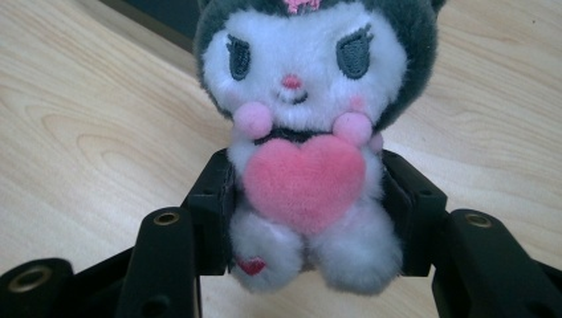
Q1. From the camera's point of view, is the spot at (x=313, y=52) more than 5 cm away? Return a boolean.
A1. true

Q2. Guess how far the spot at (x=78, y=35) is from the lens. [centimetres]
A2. 21 cm

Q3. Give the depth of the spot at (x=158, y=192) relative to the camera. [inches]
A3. 8 in

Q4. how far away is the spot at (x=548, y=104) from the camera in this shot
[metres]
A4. 0.21 m

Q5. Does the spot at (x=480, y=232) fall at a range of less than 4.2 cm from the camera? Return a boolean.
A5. false

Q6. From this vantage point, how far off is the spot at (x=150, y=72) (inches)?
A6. 8 in

